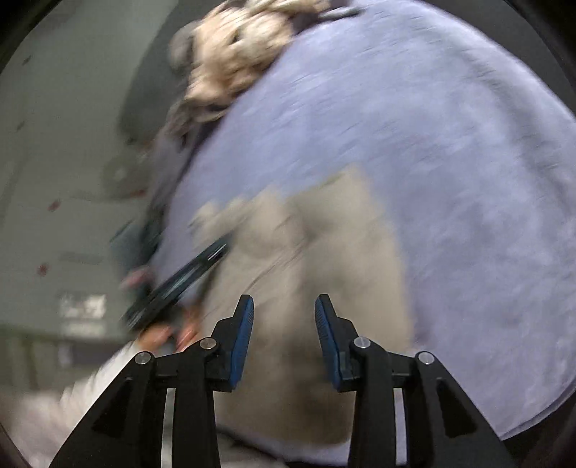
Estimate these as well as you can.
What distance is point <426, 87> from the camera at, in cm? Roughly is fine. Spell it out.
Nineteen centimetres
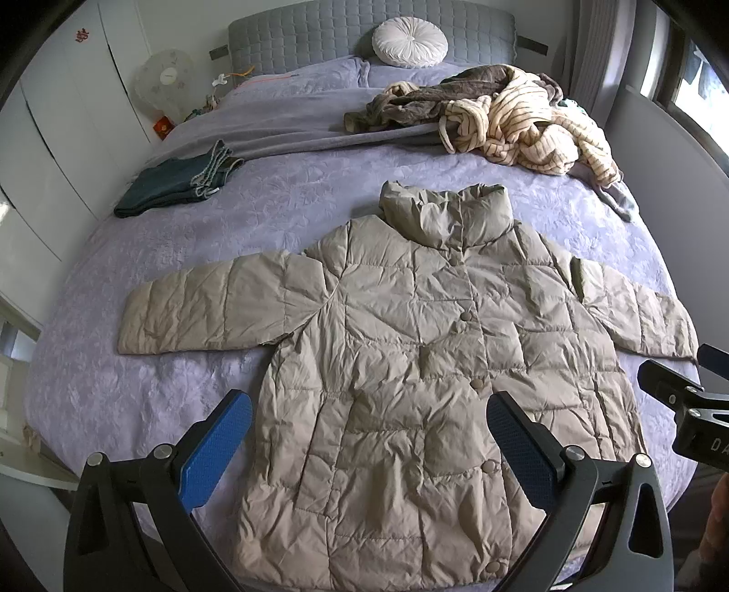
What distance is point <568, 140> from the camera at, in cm? Roughly is fine. Spell it out.
Fifty-two centimetres
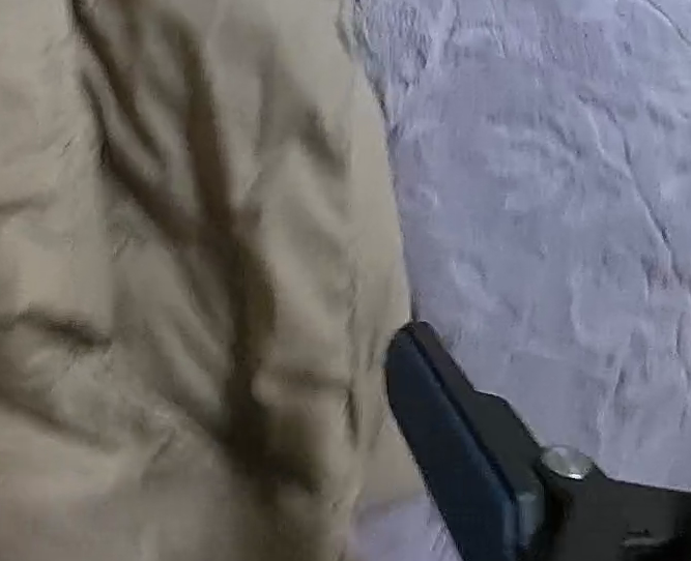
What distance is point <500, 205> from the camera at, in cm? Roughly is fine. Spell it out.
Twenty-two centimetres
